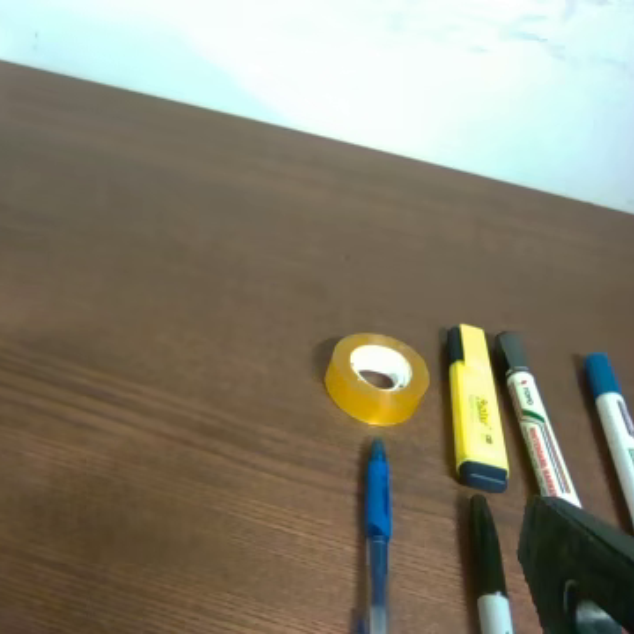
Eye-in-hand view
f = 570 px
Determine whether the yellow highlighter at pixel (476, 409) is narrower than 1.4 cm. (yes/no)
no

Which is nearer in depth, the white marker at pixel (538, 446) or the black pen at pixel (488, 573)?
the black pen

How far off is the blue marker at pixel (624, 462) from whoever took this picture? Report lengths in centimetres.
around 30.4 cm

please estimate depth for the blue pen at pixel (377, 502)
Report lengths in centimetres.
around 26.3 cm

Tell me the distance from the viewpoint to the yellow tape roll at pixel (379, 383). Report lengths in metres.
around 0.333 m

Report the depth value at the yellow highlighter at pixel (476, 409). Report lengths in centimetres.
around 31.3 cm

